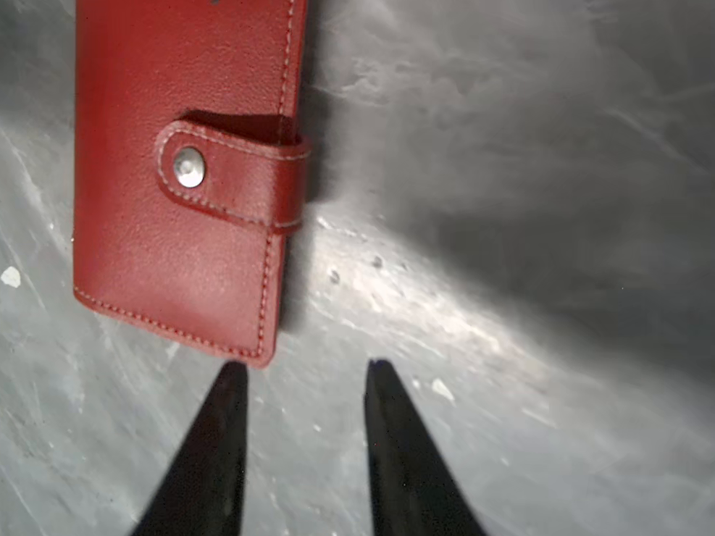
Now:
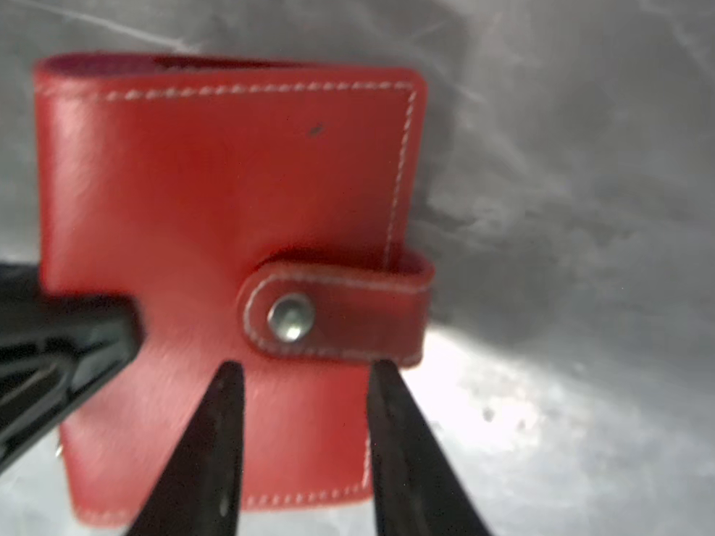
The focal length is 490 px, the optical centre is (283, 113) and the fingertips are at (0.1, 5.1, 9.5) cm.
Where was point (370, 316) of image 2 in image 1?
[248, 176]
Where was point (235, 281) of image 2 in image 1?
[156, 130]
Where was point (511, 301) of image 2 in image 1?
[390, 152]
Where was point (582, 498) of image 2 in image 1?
[458, 335]
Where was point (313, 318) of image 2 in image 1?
[204, 171]
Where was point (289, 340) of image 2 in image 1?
[188, 187]
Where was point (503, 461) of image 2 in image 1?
[392, 304]
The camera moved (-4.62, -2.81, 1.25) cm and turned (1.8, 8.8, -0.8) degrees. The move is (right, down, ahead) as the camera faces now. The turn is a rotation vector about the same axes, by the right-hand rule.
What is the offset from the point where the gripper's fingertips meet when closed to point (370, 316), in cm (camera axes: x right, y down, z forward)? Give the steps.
Same point in image 1: (248, 176)
Lens distortion: small
Without the rotation = (248, 176) rotated by (-1.8, -8.8, 0.8) degrees = (170, 192)
Shift in x = 170 - 370 = -200 px
Pixels from centre = 170 - 283 = -113 px
Depth = (focal length · move right - pixels from centre · move ahead) / shift = (490 · (-4.62) - (-113) · 1.25) / (-200) = (-2263.8 - (-141.25)) / (-200) = -2122.55 / (-200) = 10.6 cm
Right of the camera ≈ 1.9 cm
Down from the camera ≈ 4.1 cm
Offset = (right, down, depth) - fingertips = (1.9, 4.1, 10.6) - (0.1, 5.1, 9.5) = (1.8, -1.0, 1.1) cm
Between the fingers? maybe
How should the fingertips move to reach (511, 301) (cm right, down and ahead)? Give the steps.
Same point in image 1: (390, 152)
Lens distortion: small
Without the rotation = (390, 152) rotated by (-1.8, -8.8, 0.8) degrees = (313, 168)
Shift in x = 313 - 511 = -198 px
Pixels from centre = 313 - 283 = 30 px
Depth = (focal length · move right - pixels from centre · move ahead) / shift = (490 · (-4.62) - 30 · 1.25) / (-198) = (-2263.8 - 37.5) / (-198) = -2301.3 / (-198) = 11.6 cm
Right of the camera ≈ 5.4 cm
Down from the camera ≈ 4.2 cm
Offset = (right, down, depth) - fingertips = (5.4, 4.2, 11.6) - (0.1, 5.1, 9.5) = (5.3, -0.9, 2.1) cm
Between the fingers? no
